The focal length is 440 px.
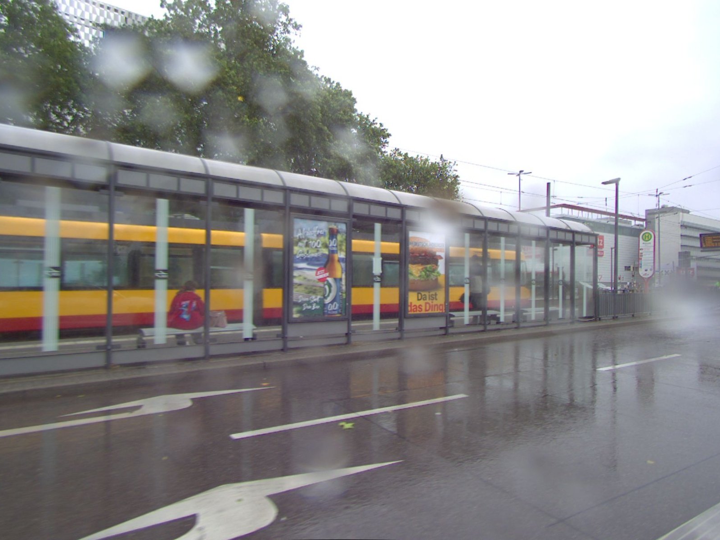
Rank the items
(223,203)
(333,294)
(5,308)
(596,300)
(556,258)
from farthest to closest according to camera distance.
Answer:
(596,300), (556,258), (5,308), (223,203), (333,294)

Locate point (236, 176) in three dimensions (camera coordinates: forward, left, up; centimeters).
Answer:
(732, 206, 150)

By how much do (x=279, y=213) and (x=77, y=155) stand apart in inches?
122

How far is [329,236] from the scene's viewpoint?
326 inches

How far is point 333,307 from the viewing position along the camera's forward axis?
8371 mm

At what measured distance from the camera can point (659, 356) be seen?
8301 mm

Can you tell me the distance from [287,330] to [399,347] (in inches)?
87.4

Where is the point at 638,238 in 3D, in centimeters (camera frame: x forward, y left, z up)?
(1742, -1070, 115)

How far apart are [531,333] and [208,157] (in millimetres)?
8371

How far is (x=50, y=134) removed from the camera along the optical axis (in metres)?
5.97

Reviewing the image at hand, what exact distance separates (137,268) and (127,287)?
58 centimetres

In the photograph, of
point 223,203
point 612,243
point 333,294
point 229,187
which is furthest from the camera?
point 612,243

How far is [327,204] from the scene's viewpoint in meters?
8.29

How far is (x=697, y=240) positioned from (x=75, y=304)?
2961 cm

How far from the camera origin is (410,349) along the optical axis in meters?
8.80

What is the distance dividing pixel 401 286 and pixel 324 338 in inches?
81.9

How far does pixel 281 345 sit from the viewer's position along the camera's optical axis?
7.76 m

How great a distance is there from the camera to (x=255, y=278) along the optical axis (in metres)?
14.4

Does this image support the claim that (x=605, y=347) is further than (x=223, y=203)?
Yes

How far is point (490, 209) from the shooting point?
1169 centimetres

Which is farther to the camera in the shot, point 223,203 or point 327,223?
point 223,203

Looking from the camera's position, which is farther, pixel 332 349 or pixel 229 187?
pixel 332 349

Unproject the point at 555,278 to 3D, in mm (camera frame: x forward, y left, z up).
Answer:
(14779, -6404, -261)
